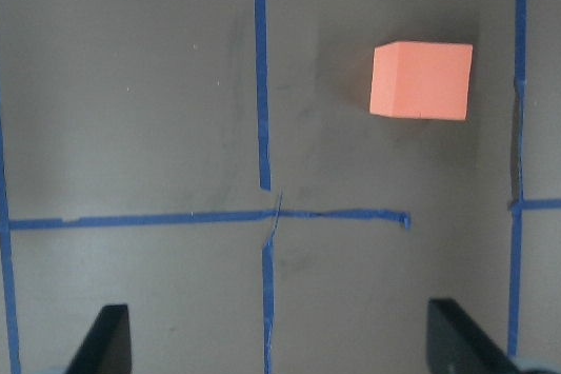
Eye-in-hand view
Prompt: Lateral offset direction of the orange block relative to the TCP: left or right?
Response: right

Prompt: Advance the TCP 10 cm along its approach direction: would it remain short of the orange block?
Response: yes

